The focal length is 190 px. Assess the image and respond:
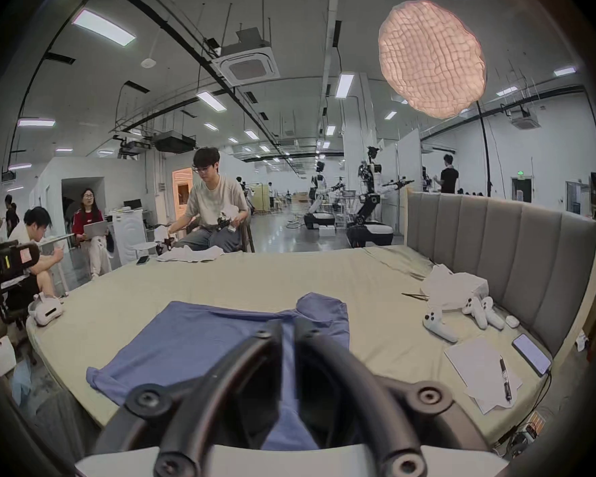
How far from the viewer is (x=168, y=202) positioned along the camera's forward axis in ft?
21.447

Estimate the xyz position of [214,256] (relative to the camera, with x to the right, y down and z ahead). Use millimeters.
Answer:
(-526, 111, 1126)

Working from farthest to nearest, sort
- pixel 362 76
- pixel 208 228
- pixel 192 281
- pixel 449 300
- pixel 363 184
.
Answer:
pixel 362 76 > pixel 363 184 > pixel 208 228 > pixel 192 281 > pixel 449 300

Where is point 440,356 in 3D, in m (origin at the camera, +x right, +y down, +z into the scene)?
(0.339, 0.279, 0.315)

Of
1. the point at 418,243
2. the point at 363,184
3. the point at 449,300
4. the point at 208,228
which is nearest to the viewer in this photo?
the point at 449,300

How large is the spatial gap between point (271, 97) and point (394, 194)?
6125mm

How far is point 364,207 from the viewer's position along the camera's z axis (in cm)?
276.1

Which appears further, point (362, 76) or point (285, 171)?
point (285, 171)

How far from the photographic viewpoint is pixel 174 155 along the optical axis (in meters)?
6.254

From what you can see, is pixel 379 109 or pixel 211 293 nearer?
pixel 211 293

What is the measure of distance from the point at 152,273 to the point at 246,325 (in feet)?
2.568

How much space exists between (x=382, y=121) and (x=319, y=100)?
2.722 m

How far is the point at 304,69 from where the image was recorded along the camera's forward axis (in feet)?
15.179

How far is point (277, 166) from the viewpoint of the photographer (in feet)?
25.042

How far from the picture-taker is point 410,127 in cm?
659.9

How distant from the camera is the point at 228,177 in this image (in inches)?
60.43

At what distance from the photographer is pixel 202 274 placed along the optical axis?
0.875 meters

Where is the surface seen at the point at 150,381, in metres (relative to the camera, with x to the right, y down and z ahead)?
(-0.325, 0.321, 0.260)

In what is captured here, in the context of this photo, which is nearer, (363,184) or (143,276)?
(143,276)

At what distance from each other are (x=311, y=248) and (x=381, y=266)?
82.93 inches

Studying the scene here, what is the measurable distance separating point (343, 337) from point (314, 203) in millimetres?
4048

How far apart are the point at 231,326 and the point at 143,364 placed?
0.278m

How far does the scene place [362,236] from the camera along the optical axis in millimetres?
2643
